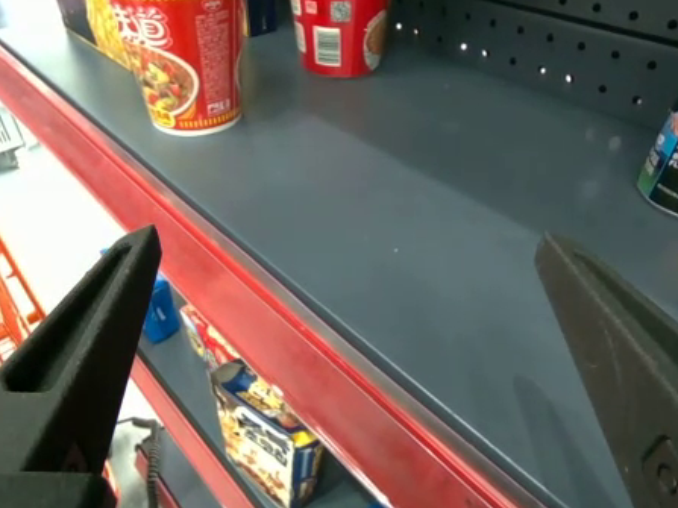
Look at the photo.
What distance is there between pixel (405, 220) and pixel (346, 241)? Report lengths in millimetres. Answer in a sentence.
Going straight from pixel (405, 220) to pixel (346, 241) covers 40mm.
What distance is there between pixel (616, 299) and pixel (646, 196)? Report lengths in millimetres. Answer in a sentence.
Going straight from pixel (616, 299) to pixel (646, 196) covers 253mm.
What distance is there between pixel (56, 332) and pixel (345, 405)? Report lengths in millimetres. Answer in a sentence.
Going straight from pixel (56, 332) to pixel (345, 405) covers 168mm.
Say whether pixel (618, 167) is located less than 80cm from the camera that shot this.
Yes.
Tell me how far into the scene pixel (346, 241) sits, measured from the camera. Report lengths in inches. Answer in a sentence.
The z-distance from the camera to pixel (346, 241) is 11.1in.
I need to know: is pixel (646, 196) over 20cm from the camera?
Yes.
